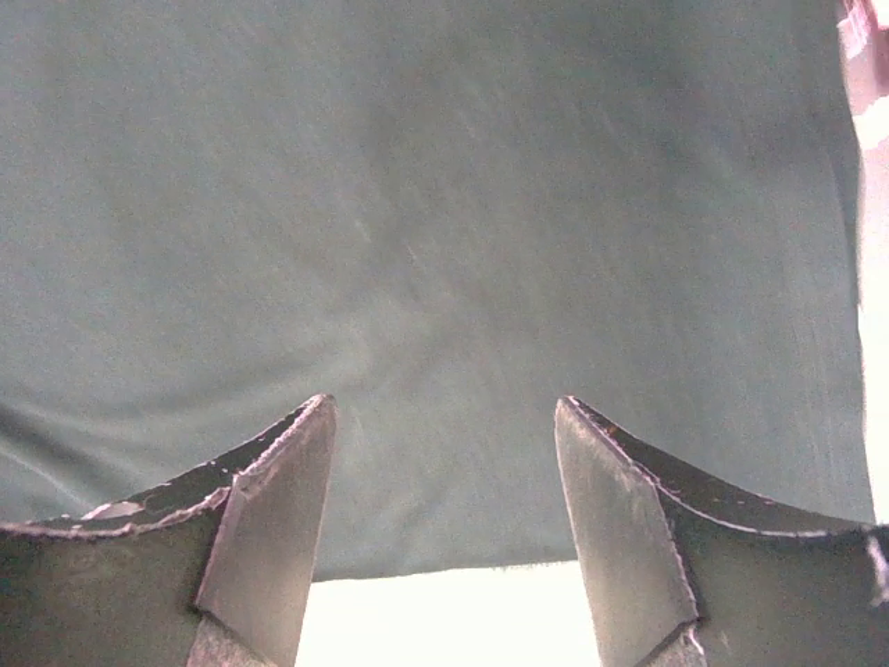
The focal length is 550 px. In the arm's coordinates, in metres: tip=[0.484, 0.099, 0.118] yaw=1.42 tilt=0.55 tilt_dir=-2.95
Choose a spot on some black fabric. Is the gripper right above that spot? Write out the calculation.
Black fabric: pixel (442, 214)
Spot straight below the gripper: (493, 302)
Offset right in the image ≈ -0.023 m
Offset up in the image ≈ 0.039 m
Image right, in the arm's axes = (cos(yaw), sin(yaw)) = (cos(1.42), sin(1.42)) = (0.150, 0.989)
Image up, in the arm's axes = (-sin(yaw), cos(yaw)) = (-0.989, 0.150)
Move = offset right × image right + offset up × image up = -0.023 × (0.150, 0.989) + 0.039 × (-0.989, 0.150) = (-0.042, -0.017) m
New position = tip + move = (0.484, 0.099) + (-0.042, -0.017) = (0.442, 0.082) m
Length of the move = √((-0.042)² + (-0.017)²) = 0.045 m
Lined up (within 0.02 m)? 0.045 ≥ 0.02, so no
